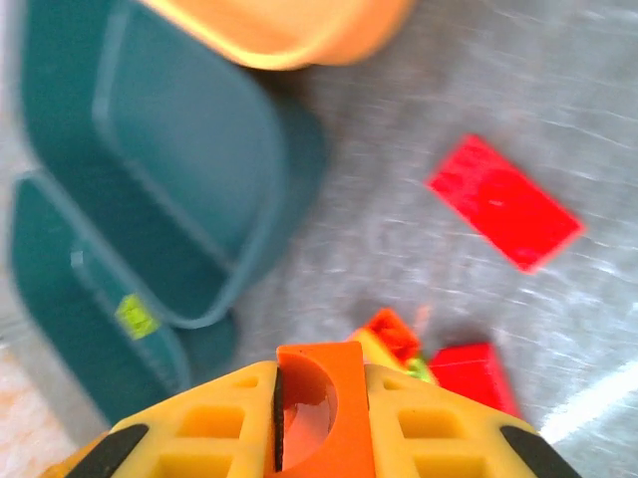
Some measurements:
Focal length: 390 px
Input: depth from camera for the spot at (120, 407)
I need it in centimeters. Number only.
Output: 34.9
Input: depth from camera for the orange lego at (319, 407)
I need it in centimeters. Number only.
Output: 8.5
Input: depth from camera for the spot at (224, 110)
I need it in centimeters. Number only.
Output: 26.8
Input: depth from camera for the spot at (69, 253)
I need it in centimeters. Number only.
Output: 40.6
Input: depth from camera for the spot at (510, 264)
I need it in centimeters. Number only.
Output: 19.8
